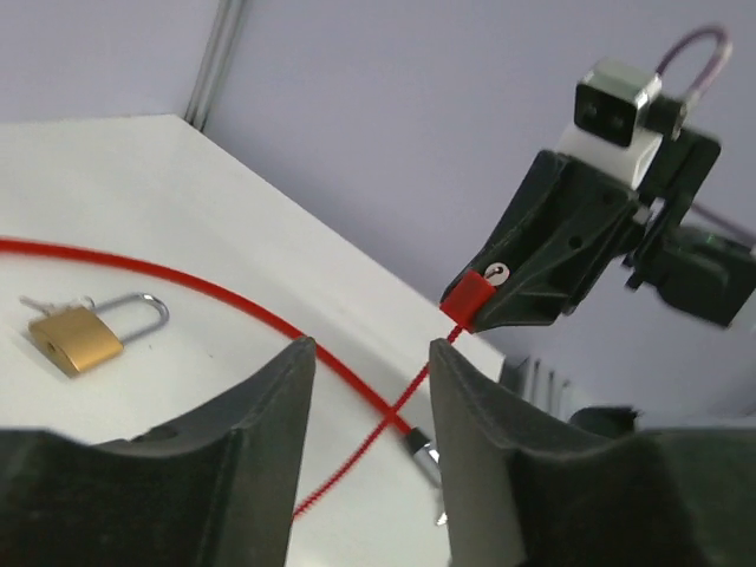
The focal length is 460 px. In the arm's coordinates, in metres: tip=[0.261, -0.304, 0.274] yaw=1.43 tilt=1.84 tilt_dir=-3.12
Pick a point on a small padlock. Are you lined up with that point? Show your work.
Small padlock: pixel (72, 336)
Going straight down, the gripper lands: below the image
Offset right in the image ≈ -0.142 m
Offset up in the image ≈ 0.182 m
Image right, in the arm's axes = (cos(yaw), sin(yaw)) = (cos(1.43), sin(1.43)) = (0.140, 0.990)
Image up, in the arm's axes = (-sin(yaw), cos(yaw)) = (-0.990, 0.140)
Move = offset right · image right + offset up · image up = -0.142 · (0.140, 0.990) + 0.182 · (-0.990, 0.140) = (-0.200, -0.115) m
Target = tip + move = (0.261, -0.304) + (-0.200, -0.115) = (0.061, -0.419) m
Distance to move = √((-0.200)² + (-0.115)²) = 0.231 m
Lined up (within 0.02 m)? 0.231 ≥ 0.02, so no
